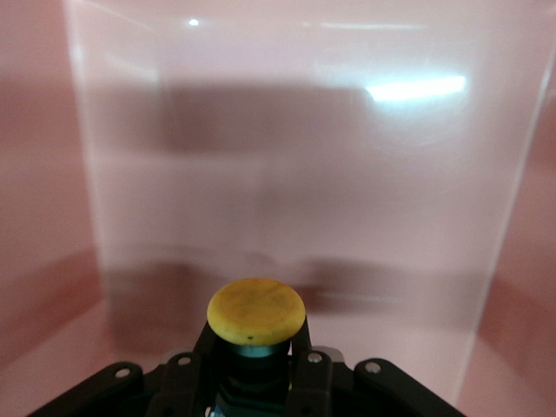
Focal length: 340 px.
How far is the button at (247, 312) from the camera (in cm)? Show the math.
Physical size ≈ 3.9 cm
Edge pixels: (207, 312), (305, 312)
Size in the image = 305 − 207 = 98 px
Distance from the camera = focal length × physical size / size in the image = 340 × 3.9 / 98 = 13.5 cm
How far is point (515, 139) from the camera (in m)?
0.150
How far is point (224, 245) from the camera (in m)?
0.187
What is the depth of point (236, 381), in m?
0.123
